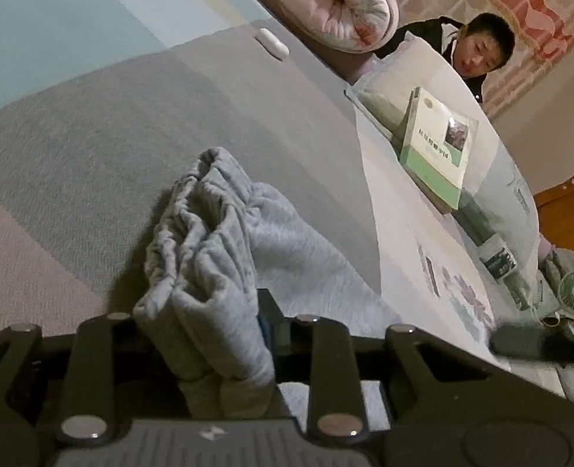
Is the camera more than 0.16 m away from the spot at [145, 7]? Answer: yes
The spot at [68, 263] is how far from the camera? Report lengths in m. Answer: That's 0.130 m.
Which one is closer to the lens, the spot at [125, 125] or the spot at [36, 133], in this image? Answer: The spot at [36, 133] is nearer the lens.
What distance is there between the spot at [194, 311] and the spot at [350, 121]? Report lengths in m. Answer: Around 0.619 m.
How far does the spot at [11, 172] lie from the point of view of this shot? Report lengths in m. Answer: The spot at [11, 172] sits about 0.131 m away.
